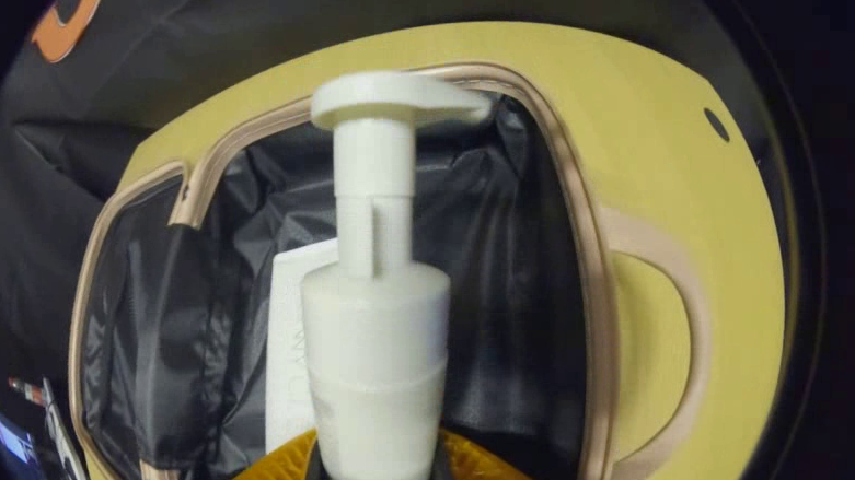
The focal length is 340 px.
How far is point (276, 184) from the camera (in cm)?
24.0
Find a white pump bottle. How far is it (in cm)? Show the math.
Pixel: (377, 294)
Endpoints: (303, 292), (446, 315)
Apparent size = √((446 - 303)² + (315 - 292)²) = 145 px
Real size ≈ 3.6 cm
Depth = focal length × real size / apparent size = 340 × 3.6 / 145 = 8.4 cm
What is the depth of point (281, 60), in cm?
37.8
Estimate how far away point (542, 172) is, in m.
0.151
